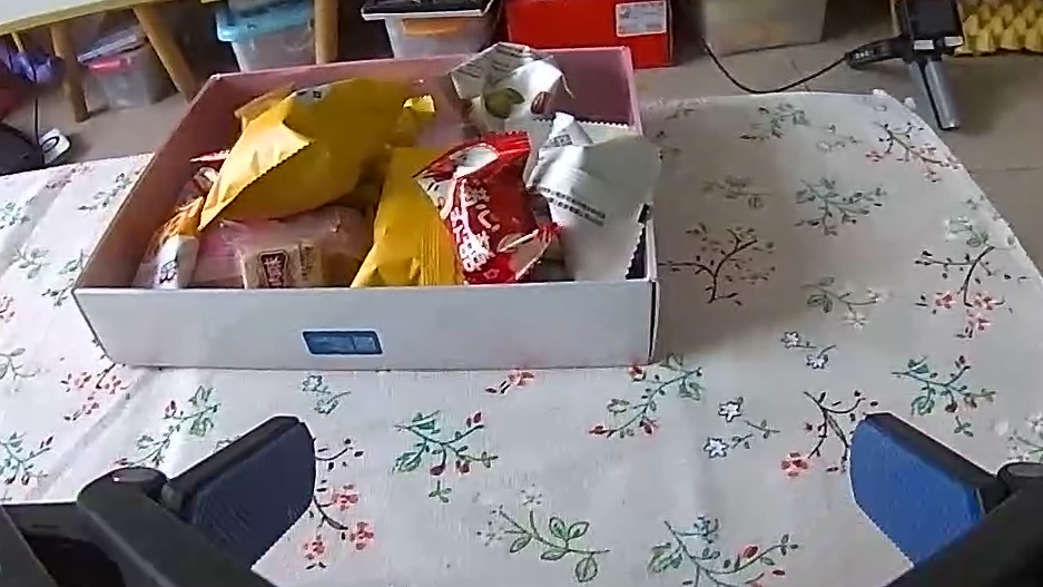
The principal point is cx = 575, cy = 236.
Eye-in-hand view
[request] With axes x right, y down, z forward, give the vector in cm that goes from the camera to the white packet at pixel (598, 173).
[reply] (0.7, -2.2, 32.2)
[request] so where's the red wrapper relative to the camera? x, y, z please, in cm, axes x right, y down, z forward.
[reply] (-4.0, -1.8, 31.7)
